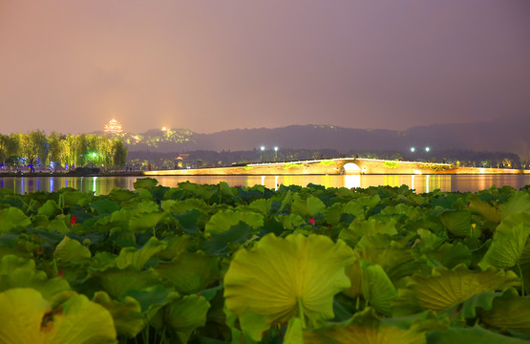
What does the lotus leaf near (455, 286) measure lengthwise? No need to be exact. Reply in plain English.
The longest measurement of the lotus leaf near (455, 286) is around 0.5 m.
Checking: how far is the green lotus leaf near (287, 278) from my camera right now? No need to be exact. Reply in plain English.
The range from the camera to the green lotus leaf near (287, 278) is 2.3 m.
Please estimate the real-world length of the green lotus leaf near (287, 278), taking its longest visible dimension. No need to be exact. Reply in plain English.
A ruler laid along the green lotus leaf near (287, 278) would read about 0.5 m.
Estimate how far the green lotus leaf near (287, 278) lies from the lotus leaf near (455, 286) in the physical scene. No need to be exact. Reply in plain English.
The vector from the lotus leaf near (455, 286) to the green lotus leaf near (287, 278) has a length of 0.7 m.
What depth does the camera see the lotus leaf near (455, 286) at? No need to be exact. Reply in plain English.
Relative to the camera, the lotus leaf near (455, 286) sits at a depth of 2.6 m.
